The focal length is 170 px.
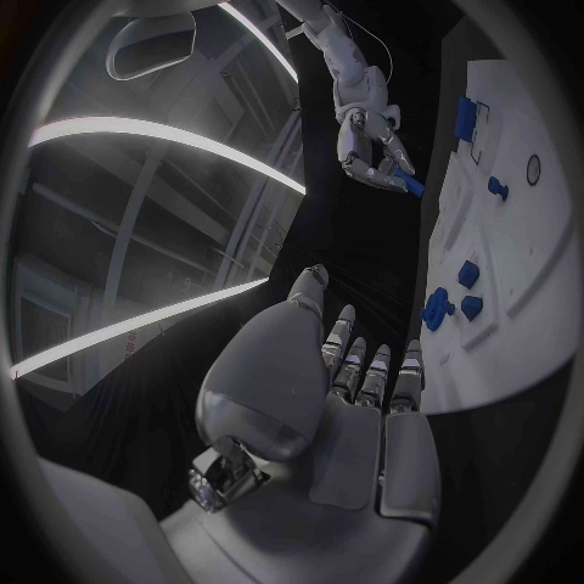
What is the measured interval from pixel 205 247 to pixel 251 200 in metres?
0.939

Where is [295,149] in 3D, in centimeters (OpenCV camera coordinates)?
(1.9, -199.3, 242.8)

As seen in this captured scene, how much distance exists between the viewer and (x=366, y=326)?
0.982 m

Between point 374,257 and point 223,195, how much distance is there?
7.720 feet

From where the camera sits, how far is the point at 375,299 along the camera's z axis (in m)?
1.030

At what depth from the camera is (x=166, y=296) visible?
2089 mm

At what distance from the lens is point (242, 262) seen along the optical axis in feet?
8.464

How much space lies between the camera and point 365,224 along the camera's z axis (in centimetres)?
127.6

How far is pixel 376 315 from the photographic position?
986mm

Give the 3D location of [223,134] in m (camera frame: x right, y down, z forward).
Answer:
(-1.078, -1.942, 1.932)

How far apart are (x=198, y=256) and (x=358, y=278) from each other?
7.331ft

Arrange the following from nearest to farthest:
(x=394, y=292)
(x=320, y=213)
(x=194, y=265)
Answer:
(x=394, y=292)
(x=320, y=213)
(x=194, y=265)

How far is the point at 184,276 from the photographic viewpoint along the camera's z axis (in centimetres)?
220.3

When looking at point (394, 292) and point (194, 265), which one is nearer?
point (394, 292)

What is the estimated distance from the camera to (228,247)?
2394 mm

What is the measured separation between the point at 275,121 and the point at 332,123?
6.771ft

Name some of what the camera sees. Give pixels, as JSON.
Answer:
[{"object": "board", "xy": [511, 280]}]

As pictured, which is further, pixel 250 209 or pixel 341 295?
pixel 250 209
